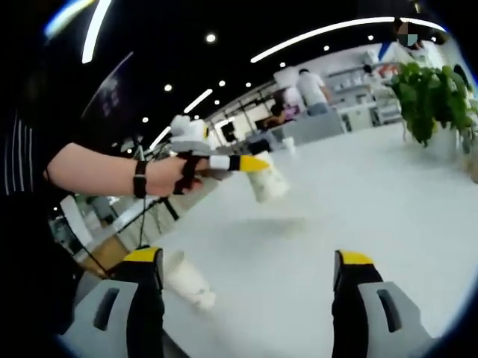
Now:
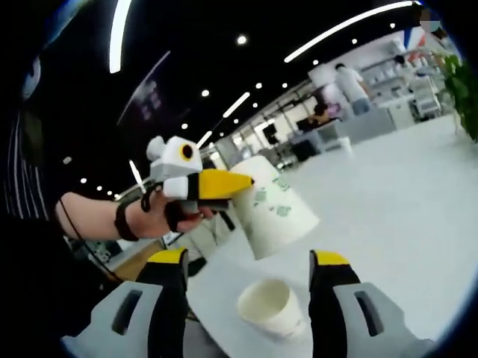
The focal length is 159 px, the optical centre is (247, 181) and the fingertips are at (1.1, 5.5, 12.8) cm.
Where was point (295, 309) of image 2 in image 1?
[193, 276]
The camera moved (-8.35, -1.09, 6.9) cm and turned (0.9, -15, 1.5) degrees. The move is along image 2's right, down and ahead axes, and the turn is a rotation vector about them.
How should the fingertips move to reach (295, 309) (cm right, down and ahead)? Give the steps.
Match in image 1: (193, 276)
Lens distortion: too large to triangulate
Depth by eye ≈ 14.7 cm
Right of the camera ≈ 6.1 cm
Down from the camera ≈ 16.4 cm
Offset = (right, down, depth) − fingertips = (6.1, 16.4, 14.7) − (1.1, 5.5, 12.8) = (5.0, 10.9, 1.9) cm
Is that point where the fingertips would close? no
